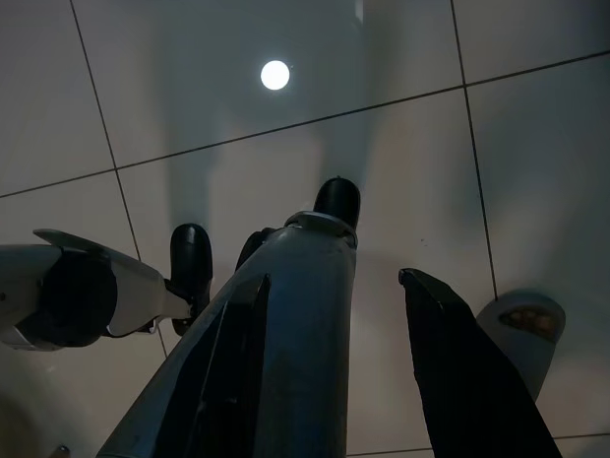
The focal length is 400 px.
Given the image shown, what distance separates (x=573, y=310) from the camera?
57.4 centimetres

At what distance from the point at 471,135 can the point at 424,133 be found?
2.58 inches

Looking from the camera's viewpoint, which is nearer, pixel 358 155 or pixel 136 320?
pixel 136 320

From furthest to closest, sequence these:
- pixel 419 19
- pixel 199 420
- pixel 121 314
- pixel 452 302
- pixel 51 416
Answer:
pixel 51 416, pixel 419 19, pixel 121 314, pixel 452 302, pixel 199 420

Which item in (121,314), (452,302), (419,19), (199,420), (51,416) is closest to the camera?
(199,420)

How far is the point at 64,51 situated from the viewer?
63.5 cm

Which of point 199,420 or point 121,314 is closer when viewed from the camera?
point 199,420

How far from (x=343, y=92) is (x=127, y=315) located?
0.410 m

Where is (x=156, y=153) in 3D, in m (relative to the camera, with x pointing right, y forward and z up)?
(-0.239, 0.640, 0.123)

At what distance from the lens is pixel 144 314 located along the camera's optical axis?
0.442 m

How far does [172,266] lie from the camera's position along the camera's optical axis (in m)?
0.646

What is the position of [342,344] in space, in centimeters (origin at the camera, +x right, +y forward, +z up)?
(1.4, 15.2, -4.4)

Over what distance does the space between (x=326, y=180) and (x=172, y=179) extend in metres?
0.250

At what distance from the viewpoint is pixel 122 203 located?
0.667 meters

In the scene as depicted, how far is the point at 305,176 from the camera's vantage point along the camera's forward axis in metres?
0.605

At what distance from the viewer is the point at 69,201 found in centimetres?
68.5

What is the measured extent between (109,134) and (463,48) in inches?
21.93

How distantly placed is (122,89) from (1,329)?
1.508 feet

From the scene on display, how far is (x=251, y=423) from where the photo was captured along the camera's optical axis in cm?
7.8

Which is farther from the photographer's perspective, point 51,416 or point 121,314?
point 51,416

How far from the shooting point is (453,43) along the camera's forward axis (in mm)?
542

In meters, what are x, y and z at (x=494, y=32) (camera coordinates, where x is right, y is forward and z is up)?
(0.256, 0.533, 0.266)

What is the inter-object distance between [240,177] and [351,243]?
35.9cm
